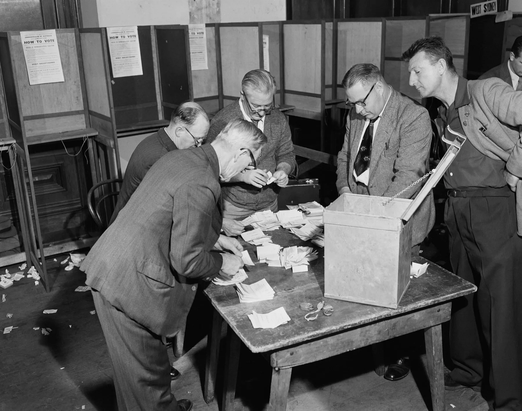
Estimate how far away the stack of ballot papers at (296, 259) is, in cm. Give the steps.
Opposite edges: (279, 260), (317, 252)
True span across the view ≈ 17.5 cm
Apparent span = √((317 − 279)² + (260 − 252)²) = 39 px
Focal length ≈ 540 px
Distance from the camera = focal length × true span ÷ apparent span = 540 × 17.5 ÷ 39 = 242.3 cm
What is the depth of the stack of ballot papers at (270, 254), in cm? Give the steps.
Opposite edges: (256, 247), (282, 247)
True span across the view ≈ 12.2 cm
Apparent span = 282 − 256 = 26 px
Distance from the camera = focal length × true span ÷ apparent span = 540 × 12.2 ÷ 26 = 253.4 cm
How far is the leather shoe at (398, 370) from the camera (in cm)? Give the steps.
Opposite edges: (384, 377), (408, 360)
True span across the view ≈ 16.8 cm
Apparent span = √((408 − 384)² + (377 − 360)²) = 29 px
Distance from the camera = focal length × true span ÷ apparent span = 540 × 16.8 ÷ 29 = 312.8 cm
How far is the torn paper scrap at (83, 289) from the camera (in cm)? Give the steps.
Opposite edges: (74, 289), (91, 288)
True span across the view ≈ 11.9 cm
Apparent span = √((91 − 74)² + (289 − 288)²) = 17 px
Distance from the camera = focal length × true span ÷ apparent span = 540 × 11.9 ÷ 17 = 378.0 cm
